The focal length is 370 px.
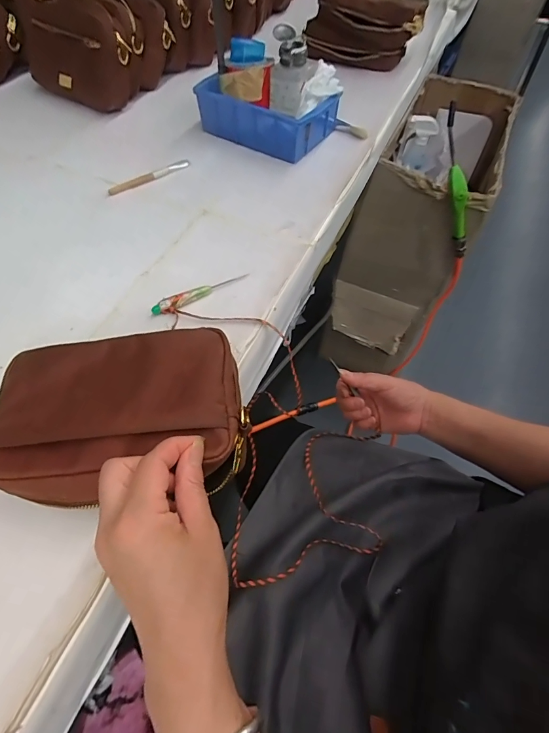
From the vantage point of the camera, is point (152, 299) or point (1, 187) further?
point (1, 187)

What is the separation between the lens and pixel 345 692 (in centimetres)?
36.2

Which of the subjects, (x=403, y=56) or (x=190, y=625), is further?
(x=403, y=56)

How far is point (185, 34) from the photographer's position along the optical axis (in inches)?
27.70

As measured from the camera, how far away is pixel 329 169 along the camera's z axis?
57.2 cm

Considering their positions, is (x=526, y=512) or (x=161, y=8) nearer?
(x=526, y=512)

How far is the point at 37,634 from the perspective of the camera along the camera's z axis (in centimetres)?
25.6

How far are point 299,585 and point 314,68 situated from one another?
0.702 meters

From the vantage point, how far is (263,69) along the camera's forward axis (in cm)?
56.4

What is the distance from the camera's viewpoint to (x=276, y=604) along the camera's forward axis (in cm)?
39.4

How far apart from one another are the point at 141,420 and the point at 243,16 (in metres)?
0.931

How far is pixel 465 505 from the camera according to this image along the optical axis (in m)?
0.429

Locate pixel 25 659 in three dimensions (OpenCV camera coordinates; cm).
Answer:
(-16.7, 19.6, 24.8)

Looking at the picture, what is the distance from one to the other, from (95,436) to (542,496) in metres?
0.334

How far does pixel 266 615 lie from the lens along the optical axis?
391 millimetres

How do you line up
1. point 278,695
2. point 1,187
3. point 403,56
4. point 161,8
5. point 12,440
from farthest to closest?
point 403,56 > point 161,8 > point 1,187 > point 278,695 > point 12,440

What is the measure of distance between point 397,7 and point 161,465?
0.889 meters

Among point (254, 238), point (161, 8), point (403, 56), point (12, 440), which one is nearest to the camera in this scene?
point (12, 440)

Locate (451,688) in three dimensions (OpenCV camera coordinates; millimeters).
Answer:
(114, 208, 240)

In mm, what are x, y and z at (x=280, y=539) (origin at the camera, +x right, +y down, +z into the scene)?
(8, 213, 456)

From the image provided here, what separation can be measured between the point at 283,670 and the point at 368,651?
8.8 cm

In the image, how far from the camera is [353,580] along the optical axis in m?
0.437

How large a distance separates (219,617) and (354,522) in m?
0.260
